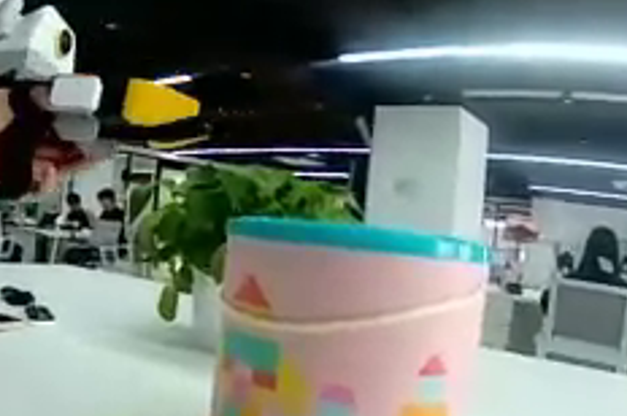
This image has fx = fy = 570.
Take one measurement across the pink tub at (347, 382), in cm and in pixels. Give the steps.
Actual size: about 17.0 cm
Edges: (218, 367), (466, 391)
Size in the image = sqrt((466 - 218)^2 + (391 - 367)^2) = 249 px
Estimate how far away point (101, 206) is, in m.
6.12
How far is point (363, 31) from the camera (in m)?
3.94
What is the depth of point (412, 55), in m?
4.06
